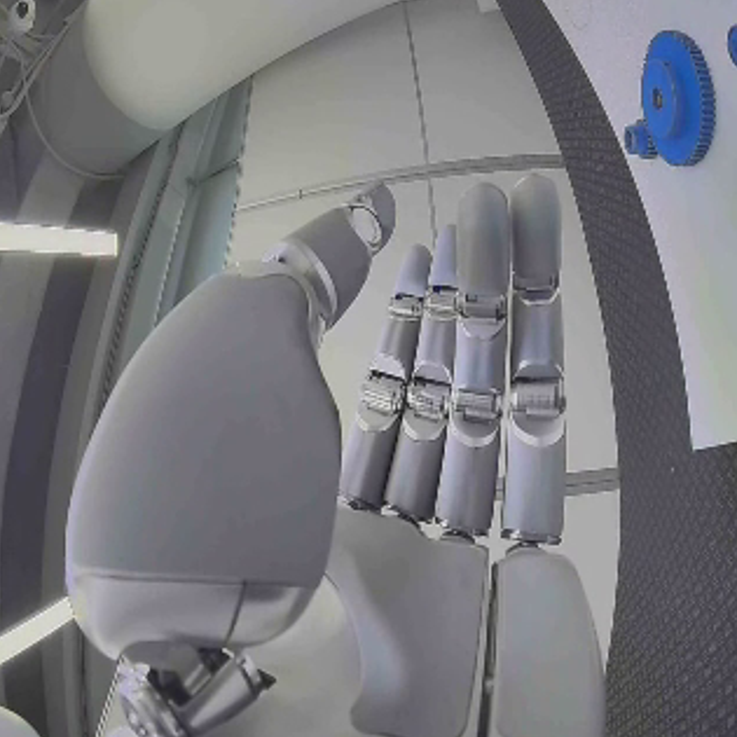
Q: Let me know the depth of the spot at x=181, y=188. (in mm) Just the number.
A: 1786
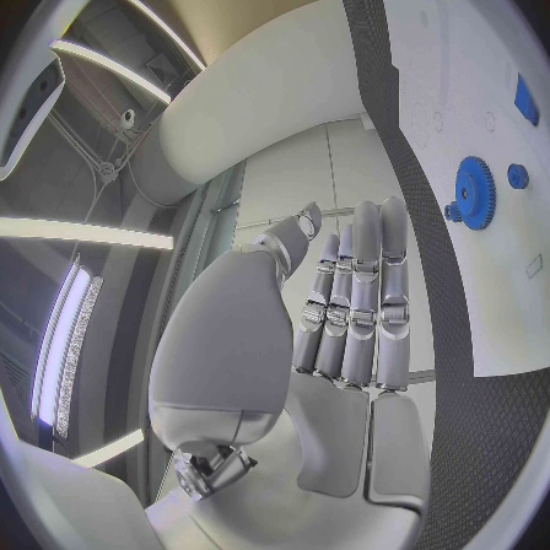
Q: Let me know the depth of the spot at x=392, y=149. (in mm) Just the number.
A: 310
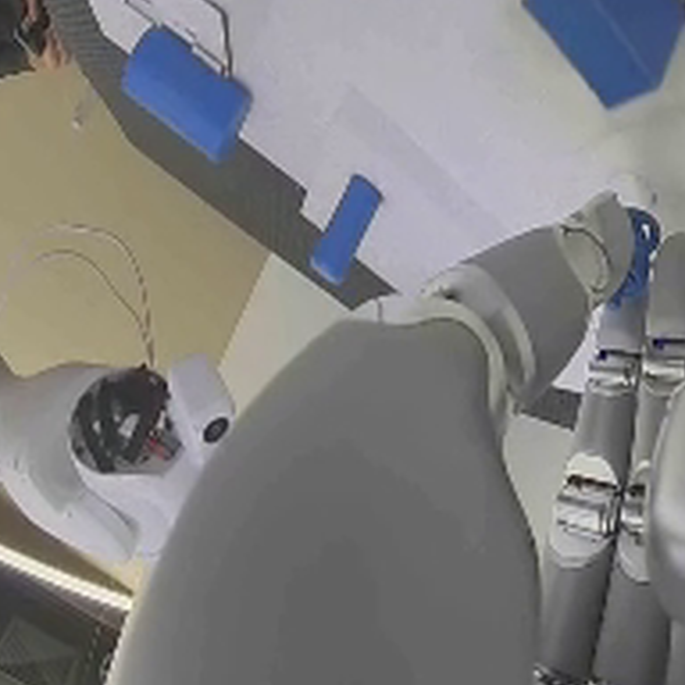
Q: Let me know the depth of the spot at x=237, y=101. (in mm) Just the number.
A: 237
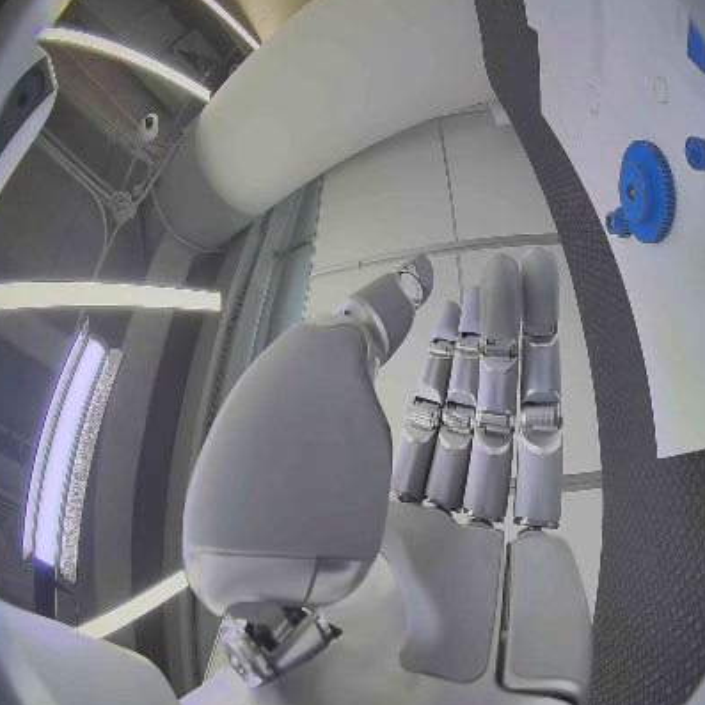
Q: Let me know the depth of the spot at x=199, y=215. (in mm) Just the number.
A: 1544
